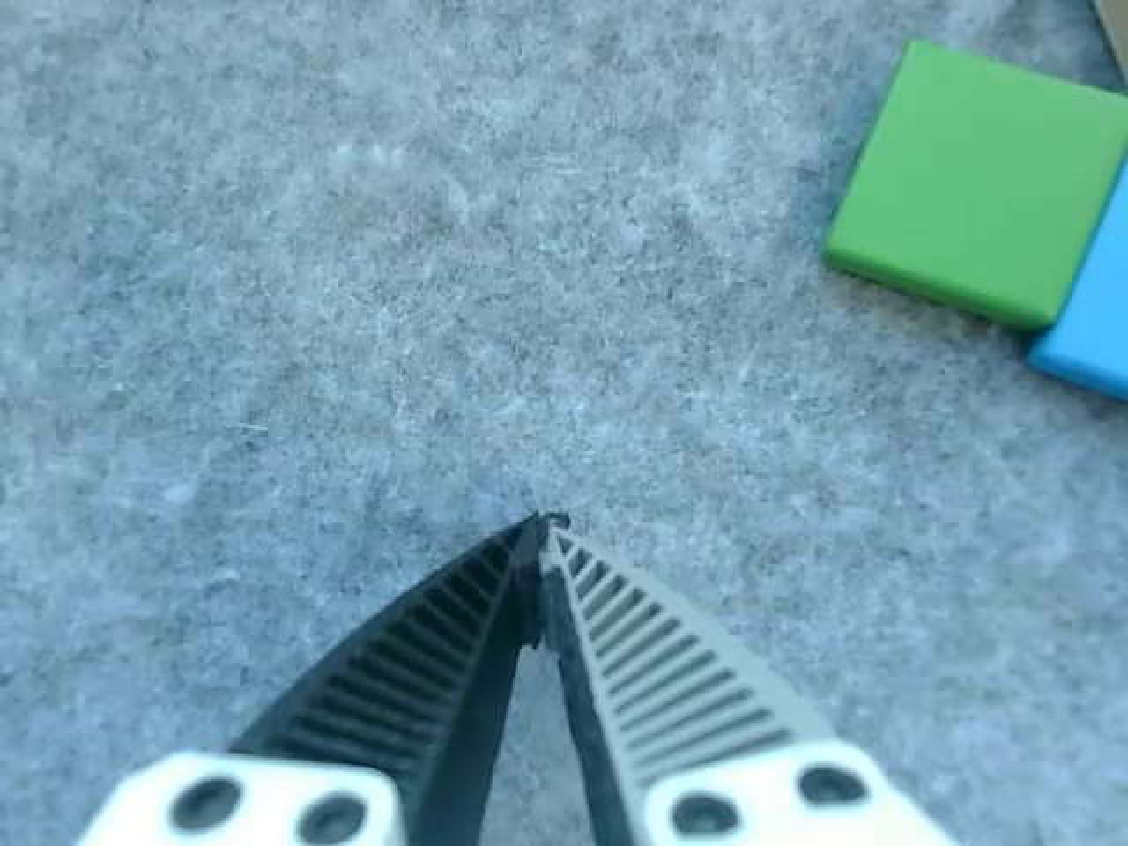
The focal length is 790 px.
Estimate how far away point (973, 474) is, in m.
0.125
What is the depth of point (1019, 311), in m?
0.118
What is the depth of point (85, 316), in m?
0.149
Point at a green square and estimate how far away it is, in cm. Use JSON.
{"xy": [989, 163], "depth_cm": 11.9}
